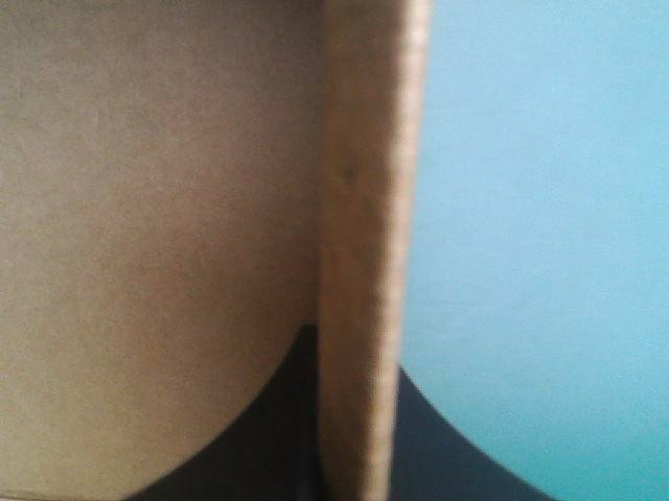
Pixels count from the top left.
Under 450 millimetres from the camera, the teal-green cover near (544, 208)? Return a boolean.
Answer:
true
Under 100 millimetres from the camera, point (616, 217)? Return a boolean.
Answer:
false
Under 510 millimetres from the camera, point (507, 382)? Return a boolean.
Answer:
true
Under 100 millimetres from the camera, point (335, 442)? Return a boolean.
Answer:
true
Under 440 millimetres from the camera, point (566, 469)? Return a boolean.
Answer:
true
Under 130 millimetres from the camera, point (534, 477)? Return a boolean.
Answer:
false
